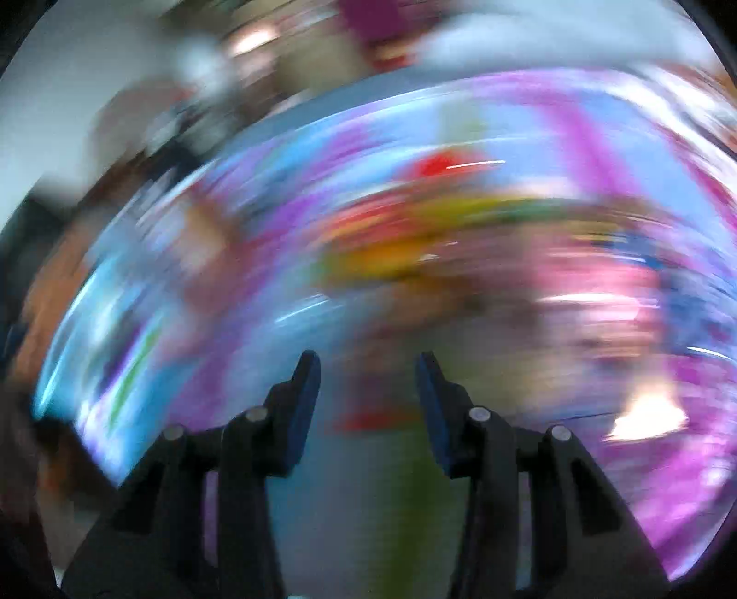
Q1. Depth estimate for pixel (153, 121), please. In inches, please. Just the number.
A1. 56.4

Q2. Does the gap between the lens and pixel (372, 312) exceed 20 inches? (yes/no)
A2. No

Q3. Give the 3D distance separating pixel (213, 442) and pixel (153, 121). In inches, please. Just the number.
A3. 98.8

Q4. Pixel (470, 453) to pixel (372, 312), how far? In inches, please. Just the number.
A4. 6.8

